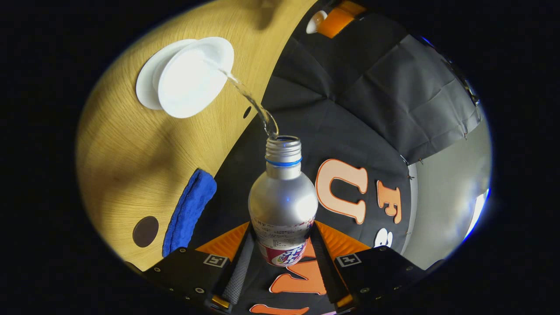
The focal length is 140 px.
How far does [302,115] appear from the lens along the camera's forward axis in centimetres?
59.5

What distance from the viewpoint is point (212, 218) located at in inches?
14.74

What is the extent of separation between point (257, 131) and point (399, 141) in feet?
3.056

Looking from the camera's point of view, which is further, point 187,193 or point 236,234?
point 187,193

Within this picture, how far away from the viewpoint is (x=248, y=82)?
12.55 inches

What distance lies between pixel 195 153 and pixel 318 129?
50.6 centimetres

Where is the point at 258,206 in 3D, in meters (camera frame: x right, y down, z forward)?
(-0.018, 0.039, 0.100)

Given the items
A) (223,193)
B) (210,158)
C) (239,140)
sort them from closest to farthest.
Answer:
(210,158)
(223,193)
(239,140)

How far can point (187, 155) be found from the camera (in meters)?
0.211

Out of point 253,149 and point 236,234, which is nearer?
point 236,234

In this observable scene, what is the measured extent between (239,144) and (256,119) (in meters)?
0.149

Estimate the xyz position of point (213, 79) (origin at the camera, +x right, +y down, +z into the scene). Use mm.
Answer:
(-60, -82, 93)

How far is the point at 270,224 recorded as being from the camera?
0.320ft

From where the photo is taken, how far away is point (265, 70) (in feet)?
1.267

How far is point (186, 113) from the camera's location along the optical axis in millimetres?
84

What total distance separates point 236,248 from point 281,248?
0.044 m

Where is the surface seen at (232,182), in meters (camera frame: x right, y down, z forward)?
(-0.162, 0.080, 0.436)

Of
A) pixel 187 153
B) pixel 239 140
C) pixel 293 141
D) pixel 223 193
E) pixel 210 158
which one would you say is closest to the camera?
pixel 293 141

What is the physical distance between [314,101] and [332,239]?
672 millimetres

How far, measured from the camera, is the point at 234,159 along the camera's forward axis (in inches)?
18.43

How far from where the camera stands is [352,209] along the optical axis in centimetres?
49.3

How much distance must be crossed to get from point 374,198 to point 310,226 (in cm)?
64.7

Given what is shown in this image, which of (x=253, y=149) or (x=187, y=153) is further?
(x=253, y=149)
